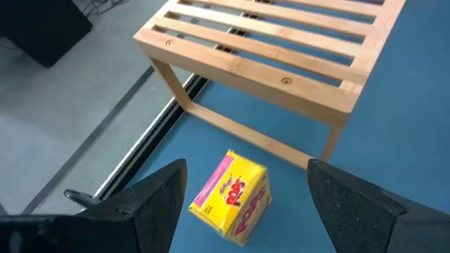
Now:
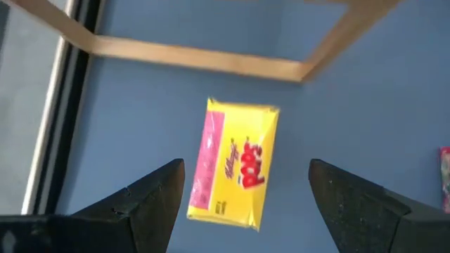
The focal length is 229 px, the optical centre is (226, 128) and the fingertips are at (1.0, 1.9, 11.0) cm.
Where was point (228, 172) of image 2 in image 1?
[221, 190]
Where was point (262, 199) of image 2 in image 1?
[234, 215]
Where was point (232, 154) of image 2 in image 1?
[227, 182]
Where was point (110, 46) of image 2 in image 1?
[197, 110]
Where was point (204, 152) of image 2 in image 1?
[213, 176]
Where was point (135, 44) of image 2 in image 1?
[212, 113]
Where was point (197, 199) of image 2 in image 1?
[198, 199]
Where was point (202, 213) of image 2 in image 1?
[197, 209]
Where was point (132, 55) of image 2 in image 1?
[207, 119]
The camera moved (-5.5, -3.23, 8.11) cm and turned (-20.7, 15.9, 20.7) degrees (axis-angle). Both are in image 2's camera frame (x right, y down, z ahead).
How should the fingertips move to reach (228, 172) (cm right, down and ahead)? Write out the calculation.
In image 1: (221, 190)
Lens distortion: small
With the camera's turn undone = (221, 190) rotated by (20.7, -15.9, -20.7) degrees = (165, 117)
Disparity in x = 165 - 228 = -63 px
Pixels from centre = 165 - 226 = -61 px
Depth = (focal length × move right - pixels from centre × move ahead) / disparity = (229 × (-5.5) - (-61) × 8.11) / (-63) = (-1259.5 - (-494.71)) / (-63) = -764.79 / (-63) = 12.1 cm
Right of the camera = (x - centre x) × depth / focal length = (228 - 226) × 12.1 / 229 = 0.1 cm
Down from the camera = (y - centre y) × depth / focal length = (172 - 128) × 12.1 / 229 = 2.3 cm
From the fingertips = (right, down, depth) - fingertips = (0.1, 2.3, 12.1) - (1.0, 1.9, 11.0) = (-0.9, 0.4, 1.1) cm
Between the fingers? maybe
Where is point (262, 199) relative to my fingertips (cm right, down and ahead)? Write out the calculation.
In image 1: (234, 215)
Lens distortion: small
With the camera's turn undone = (234, 215) rotated by (20.7, -15.9, -20.7) degrees = (186, 134)
Disparity in x = 186 - 262 = -76 px
Pixels from centre = 186 - 226 = -40 px
Depth = (focal length × move right - pixels from centre × move ahead) / disparity = (229 × (-5.5) - (-40) × 8.11) / (-76) = (-1259.5 - (-324.4)) / (-76) = -935.1 / (-76) = 12.3 cm
Right of the camera = (x - centre x) × depth / focal length = (262 - 226) × 12.3 / 229 = 1.9 cm
Down from the camera = (y - centre y) × depth / focal length = (199 - 128) × 12.3 / 229 = 3.8 cm
From the fingertips = (right, down, depth) - fingertips = (1.9, 3.8, 12.3) - (1.0, 1.9, 11.0) = (0.9, 1.9, 1.3) cm
Between the fingers? no
